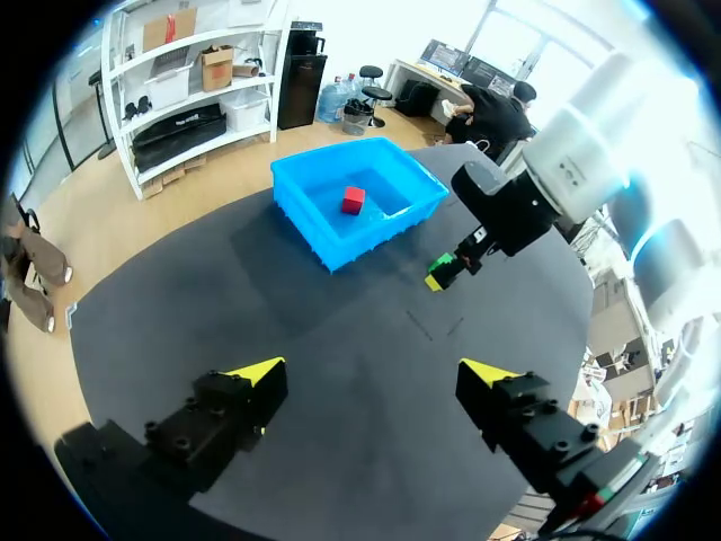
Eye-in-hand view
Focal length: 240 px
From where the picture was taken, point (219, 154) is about 1.3 meters away.
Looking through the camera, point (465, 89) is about 1.3 meters away.
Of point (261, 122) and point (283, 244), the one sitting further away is point (261, 122).
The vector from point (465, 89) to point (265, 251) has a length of 1.9 meters.
